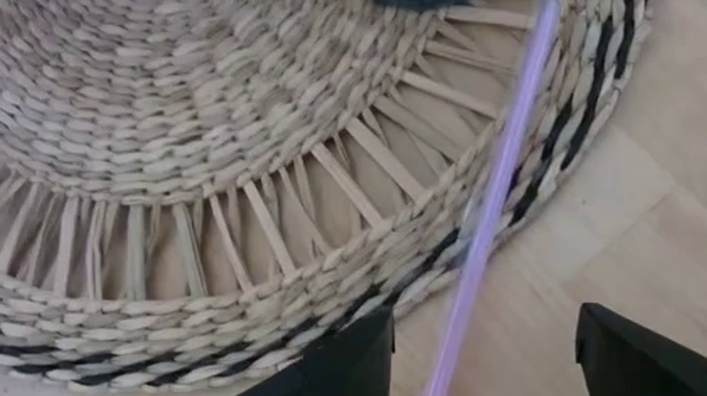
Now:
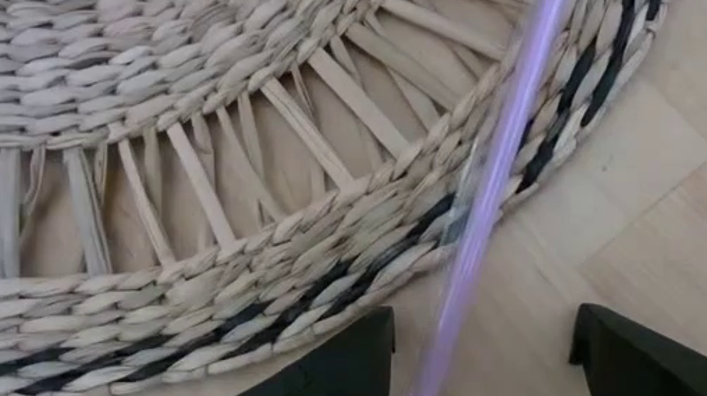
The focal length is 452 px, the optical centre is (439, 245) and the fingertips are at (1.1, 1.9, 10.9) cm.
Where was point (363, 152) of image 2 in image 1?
[390, 197]
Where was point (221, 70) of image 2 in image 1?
[281, 139]
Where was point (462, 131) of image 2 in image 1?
[465, 178]
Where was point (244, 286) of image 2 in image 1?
[302, 305]
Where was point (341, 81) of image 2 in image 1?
[371, 142]
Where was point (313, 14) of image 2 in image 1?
[348, 91]
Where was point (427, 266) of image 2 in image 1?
[439, 286]
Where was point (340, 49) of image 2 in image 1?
[369, 117]
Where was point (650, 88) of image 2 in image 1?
[621, 133]
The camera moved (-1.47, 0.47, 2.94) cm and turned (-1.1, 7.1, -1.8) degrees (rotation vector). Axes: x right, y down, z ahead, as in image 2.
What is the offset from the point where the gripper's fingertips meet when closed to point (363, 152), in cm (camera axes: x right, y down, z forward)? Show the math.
In image 1: (390, 197)
Lens distortion: small
With the camera's turn undone = (390, 197) rotated by (1.1, -7.1, 1.8) degrees = (334, 185)
Shift in y = 185 - 152 = 33 px
Pixels from centre = 185 - 245 = -60 px
Depth = (focal length · move down - pixels from centre · move ahead) / shift = (452 · 0.47 - (-60) · 2.94) / 33 = (212.44 - (-176.4)) / 33 = 388.84 / 33 = 11.8 cm
Right of the camera = (x - centre x) · depth / focal length = (363 - 439) · 11.8 / 452 = -2.0 cm
Down from the camera = (y - centre y) · depth / focal length = (152 - 245) · 11.8 / 452 = -2.4 cm
From the fingertips = (right, down, depth) - fingertips = (-2.0, -2.4, 11.8) - (1.1, 1.9, 10.9) = (-3.1, -4.3, 0.9) cm
Would the fingertips close on that exact spot? no
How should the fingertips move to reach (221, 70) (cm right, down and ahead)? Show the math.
In image 1: (281, 139)
Lens distortion: small
With the camera's turn undone = (281, 139) rotated by (1.1, -7.1, 1.8) degrees = (218, 118)
Shift in y = 118 - 70 = 48 px
Pixels from centre = 118 - 245 = -127 px
Depth = (focal length · move down - pixels from centre · move ahead) / shift = (452 · 0.47 - (-127) · 2.94) / 48 = (212.44 - (-373.38)) / 48 = 585.82 / 48 = 12.2 cm
Right of the camera = (x - centre x) · depth / focal length = (221 - 439) · 12.2 / 452 = -5.9 cm
Down from the camera = (y - centre y) · depth / focal length = (70 - 245) · 12.2 / 452 = -4.7 cm
From the fingertips = (right, down, depth) - fingertips = (-5.9, -4.7, 12.2) - (1.1, 1.9, 10.9) = (-7.0, -6.6, 1.3) cm
Would the fingertips close on that exact spot? no
